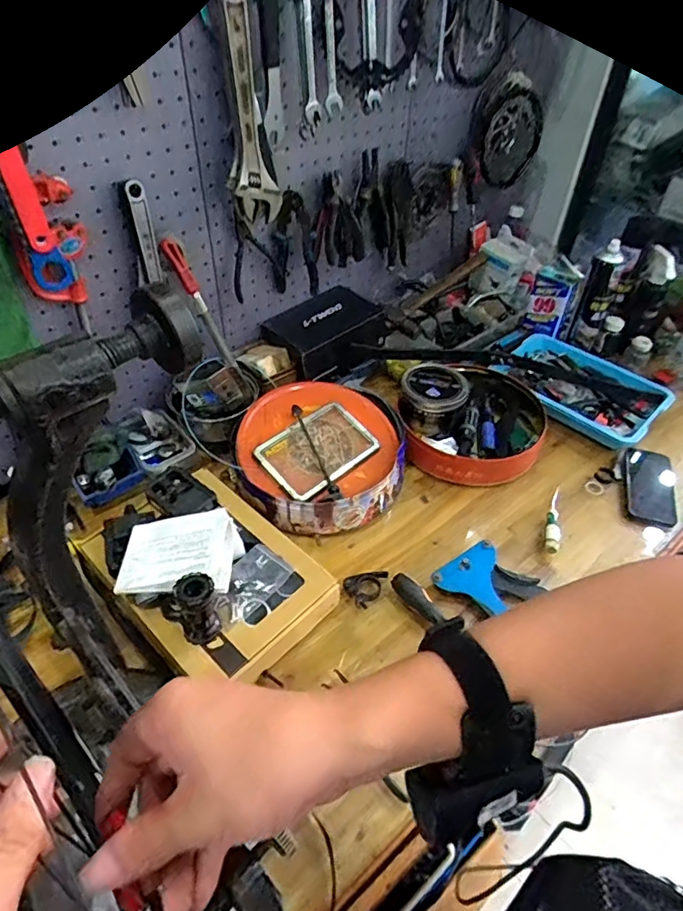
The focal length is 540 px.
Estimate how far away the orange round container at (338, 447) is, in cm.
90.4
